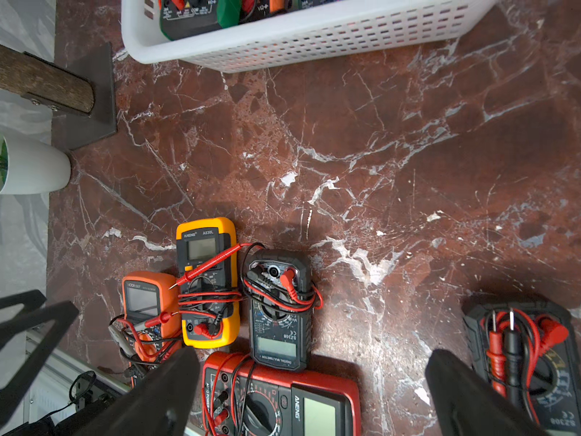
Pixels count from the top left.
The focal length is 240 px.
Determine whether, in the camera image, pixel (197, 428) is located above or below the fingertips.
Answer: In the camera image, pixel (197, 428) is below the fingertips.
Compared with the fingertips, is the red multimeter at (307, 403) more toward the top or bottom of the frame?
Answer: The red multimeter at (307, 403) is closer to the bottom edge than the fingertips.
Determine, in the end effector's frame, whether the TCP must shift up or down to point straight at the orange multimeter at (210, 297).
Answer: You'd move down.
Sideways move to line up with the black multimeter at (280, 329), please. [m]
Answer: Best guess: 0.032 m to the left.
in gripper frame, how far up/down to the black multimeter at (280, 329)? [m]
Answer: You'd move 0.121 m down.
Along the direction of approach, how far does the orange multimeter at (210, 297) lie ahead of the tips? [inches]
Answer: Around 6.0 in forward.
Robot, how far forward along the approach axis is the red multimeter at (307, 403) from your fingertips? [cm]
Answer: That'd be 8.1 cm.
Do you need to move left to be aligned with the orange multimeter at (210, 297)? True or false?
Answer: true
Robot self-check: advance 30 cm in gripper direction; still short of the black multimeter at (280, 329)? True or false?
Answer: false
